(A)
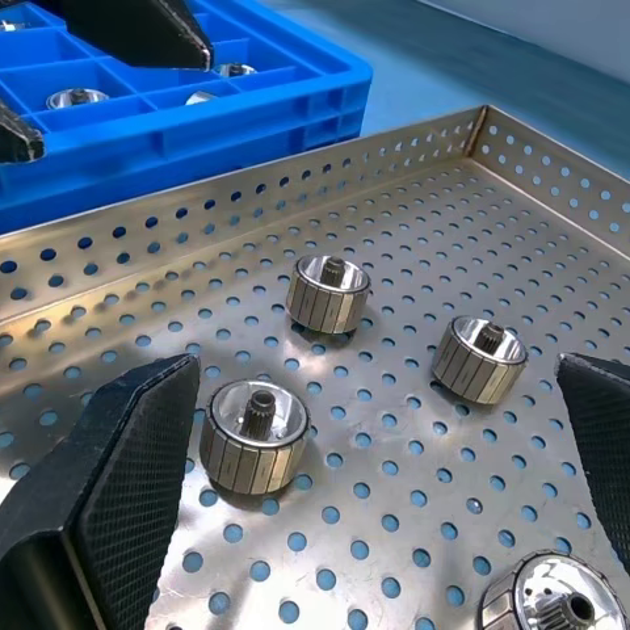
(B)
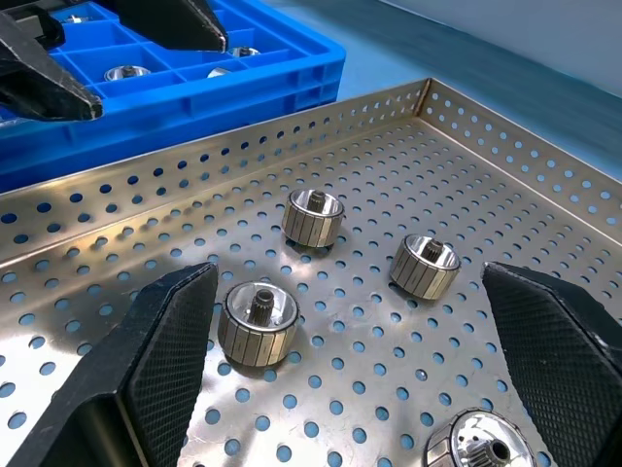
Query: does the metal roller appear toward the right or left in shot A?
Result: right
